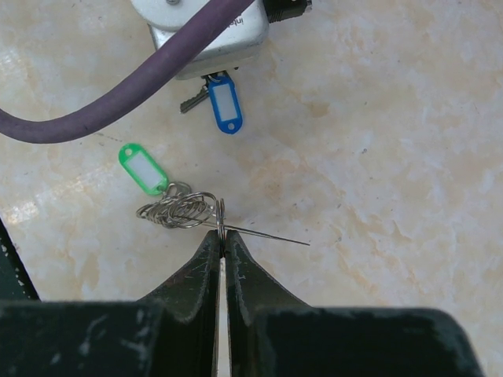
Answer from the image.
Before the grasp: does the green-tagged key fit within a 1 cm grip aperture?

No.

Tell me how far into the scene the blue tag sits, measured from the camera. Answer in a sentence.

Its depth is about 28.4 cm.

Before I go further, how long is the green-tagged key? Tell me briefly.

About 4.9 cm, I think.

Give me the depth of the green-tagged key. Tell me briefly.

Around 27.8 cm.

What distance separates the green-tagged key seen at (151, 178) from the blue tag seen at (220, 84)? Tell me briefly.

9.7 cm or so.

